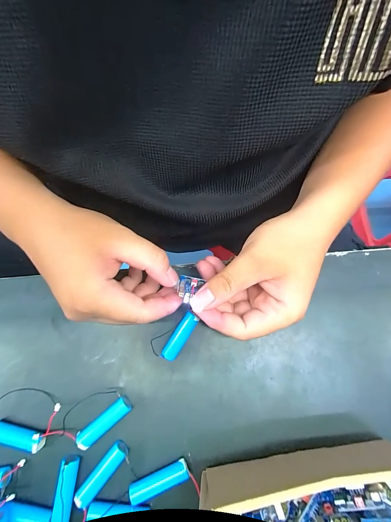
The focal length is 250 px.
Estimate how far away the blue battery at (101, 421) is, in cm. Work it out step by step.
Opposite edges: (76, 446), (128, 401)
Real size: about 6.1 cm
Size in pixels = sqrt((128 - 76)^2 + (446 - 401)^2) = 69 px
Distance = focal length * real size / size in pixels = 250 * 6.1 / 69 = 22.1 cm
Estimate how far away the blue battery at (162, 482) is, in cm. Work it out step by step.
Opposite edges: (129, 498), (187, 467)
Real size: about 5.6 cm
Size in pixels = sqrt((187 - 129)^2 + (498 - 467)^2) = 66 px
Distance = focal length * real size / size in pixels = 250 * 5.6 / 66 = 21.2 cm
